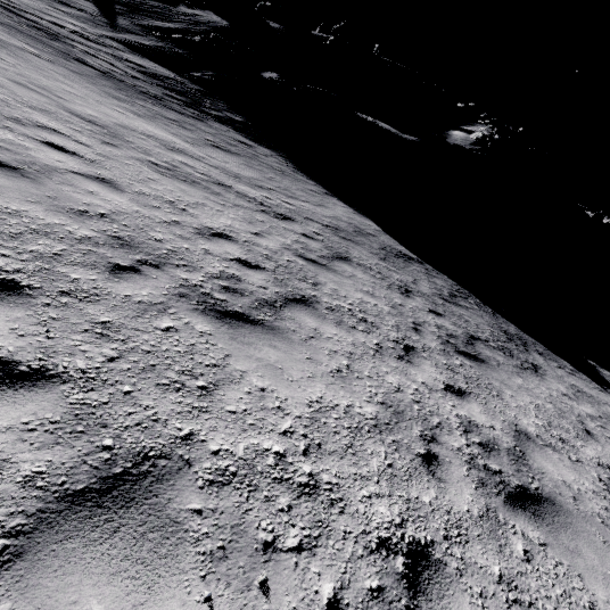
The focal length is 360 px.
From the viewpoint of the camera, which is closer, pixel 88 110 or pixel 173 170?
pixel 173 170

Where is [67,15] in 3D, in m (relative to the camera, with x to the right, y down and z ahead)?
(-14.96, -18.33, 22.42)

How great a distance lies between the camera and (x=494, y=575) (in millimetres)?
3156

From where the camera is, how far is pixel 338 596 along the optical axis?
94.0 inches

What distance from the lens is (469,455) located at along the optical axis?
15.0 feet

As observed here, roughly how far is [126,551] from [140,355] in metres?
1.62

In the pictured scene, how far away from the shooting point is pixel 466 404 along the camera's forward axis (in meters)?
5.85

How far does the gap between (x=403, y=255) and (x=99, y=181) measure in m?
10.8

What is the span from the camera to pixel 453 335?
902 cm

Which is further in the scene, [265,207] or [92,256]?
[265,207]

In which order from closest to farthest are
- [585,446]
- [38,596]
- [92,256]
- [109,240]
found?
[38,596], [92,256], [109,240], [585,446]

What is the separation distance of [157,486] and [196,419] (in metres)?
0.65

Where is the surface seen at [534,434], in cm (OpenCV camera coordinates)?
(388, 217, 617)

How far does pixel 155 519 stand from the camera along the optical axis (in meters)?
2.25

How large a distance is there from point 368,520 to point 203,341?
2270mm

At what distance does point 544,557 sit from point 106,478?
4.06 meters

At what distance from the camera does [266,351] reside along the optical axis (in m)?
4.37

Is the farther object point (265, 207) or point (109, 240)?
point (265, 207)

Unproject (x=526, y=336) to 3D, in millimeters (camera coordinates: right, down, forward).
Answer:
(7918, 1092, 12858)

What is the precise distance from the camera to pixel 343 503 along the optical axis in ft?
9.93

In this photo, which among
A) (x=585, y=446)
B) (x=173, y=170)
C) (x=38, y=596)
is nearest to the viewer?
(x=38, y=596)

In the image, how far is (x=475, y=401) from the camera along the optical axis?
6.15 m

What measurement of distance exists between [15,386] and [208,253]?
147 inches
